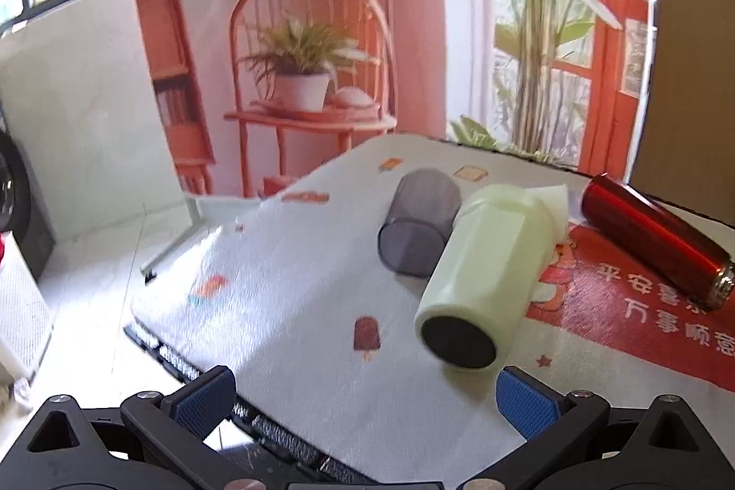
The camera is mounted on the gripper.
how wide would u say the pale green cup at (x=485, y=275) is
A rough figure will do. Answer: 0.08 meters
Length of the straight line joining the smoky grey cup at (x=417, y=224) and the pale green cup at (x=485, y=275)? A rough figure will do. Answer: 0.09 meters
Next, the distance between the red metal cup at (x=659, y=240) and the white patterned tablecloth at (x=316, y=297). A rough figure will do. Answer: 0.35 meters
